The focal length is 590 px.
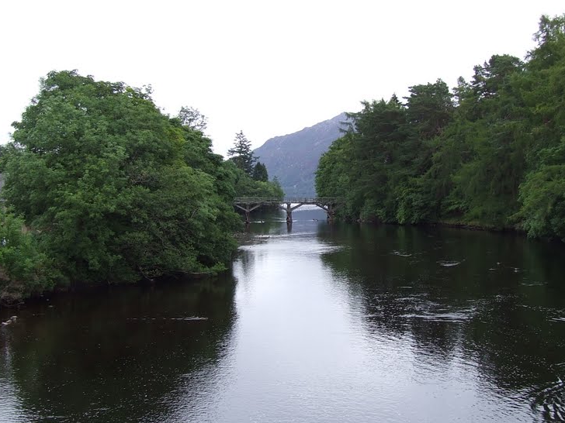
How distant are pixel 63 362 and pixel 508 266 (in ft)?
104

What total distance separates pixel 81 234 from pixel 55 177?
3740mm

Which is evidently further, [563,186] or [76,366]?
[563,186]

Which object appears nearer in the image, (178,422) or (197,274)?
(178,422)

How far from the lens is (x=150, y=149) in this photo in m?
41.2

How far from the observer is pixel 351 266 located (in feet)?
147

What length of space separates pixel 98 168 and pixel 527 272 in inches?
1127

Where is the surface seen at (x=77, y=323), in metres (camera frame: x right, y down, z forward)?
(-9.96, 5.48, 28.56)

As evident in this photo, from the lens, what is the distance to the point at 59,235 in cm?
3513

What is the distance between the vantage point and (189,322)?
1119 inches

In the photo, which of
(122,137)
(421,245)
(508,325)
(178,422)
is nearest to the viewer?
(178,422)

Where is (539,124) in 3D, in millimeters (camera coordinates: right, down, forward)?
(25061, -8480, 56806)

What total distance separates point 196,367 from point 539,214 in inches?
1455

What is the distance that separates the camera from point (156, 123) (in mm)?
42438

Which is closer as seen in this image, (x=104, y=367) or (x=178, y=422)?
(x=178, y=422)

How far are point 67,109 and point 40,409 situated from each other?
2386 centimetres

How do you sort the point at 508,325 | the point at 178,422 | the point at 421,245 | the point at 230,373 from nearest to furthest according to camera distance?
the point at 178,422
the point at 230,373
the point at 508,325
the point at 421,245

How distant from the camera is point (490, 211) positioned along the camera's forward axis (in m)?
68.7

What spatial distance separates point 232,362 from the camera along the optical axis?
72.2 ft

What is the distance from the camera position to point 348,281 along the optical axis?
38348 mm

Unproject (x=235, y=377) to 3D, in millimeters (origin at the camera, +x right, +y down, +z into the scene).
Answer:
(-1655, 5875, 20407)

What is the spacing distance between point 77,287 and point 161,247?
582cm

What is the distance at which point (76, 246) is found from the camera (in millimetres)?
35313
